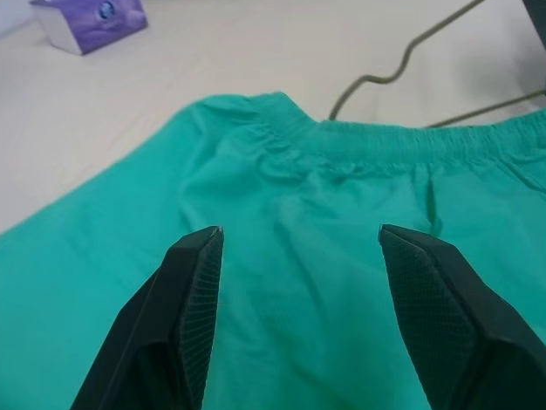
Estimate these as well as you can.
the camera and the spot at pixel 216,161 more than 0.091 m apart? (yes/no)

yes

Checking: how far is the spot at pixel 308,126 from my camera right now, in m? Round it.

0.23 m

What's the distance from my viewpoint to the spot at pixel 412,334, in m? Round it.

0.08 m

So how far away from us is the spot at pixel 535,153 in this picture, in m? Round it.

0.21 m

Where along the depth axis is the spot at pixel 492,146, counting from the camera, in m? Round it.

0.22 m

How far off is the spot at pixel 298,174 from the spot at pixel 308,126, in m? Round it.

0.04 m

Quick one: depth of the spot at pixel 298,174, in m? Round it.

0.21 m

